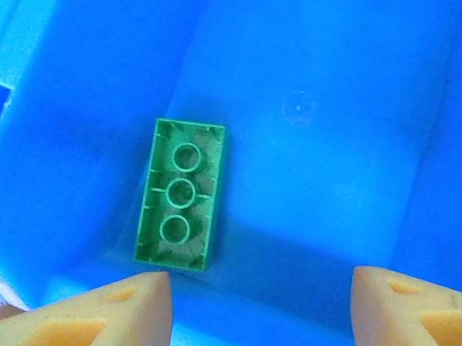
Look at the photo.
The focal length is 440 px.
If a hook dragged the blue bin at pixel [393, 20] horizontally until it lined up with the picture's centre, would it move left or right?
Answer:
left
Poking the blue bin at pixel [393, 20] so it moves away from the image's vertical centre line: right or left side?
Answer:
left
